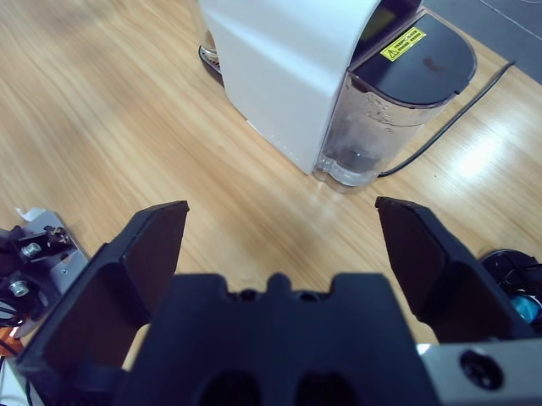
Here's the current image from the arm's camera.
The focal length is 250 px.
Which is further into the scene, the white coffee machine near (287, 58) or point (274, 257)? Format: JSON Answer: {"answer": "point (274, 257)"}
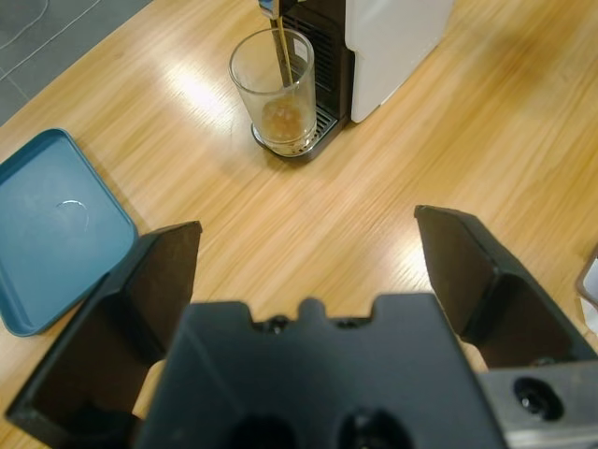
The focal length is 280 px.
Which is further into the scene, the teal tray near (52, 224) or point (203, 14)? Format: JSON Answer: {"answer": "point (203, 14)"}
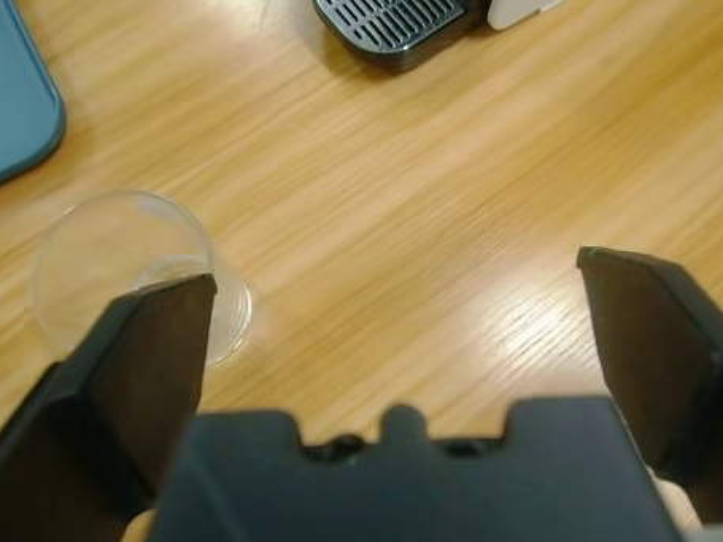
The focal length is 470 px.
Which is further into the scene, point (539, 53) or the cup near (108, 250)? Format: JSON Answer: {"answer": "point (539, 53)"}
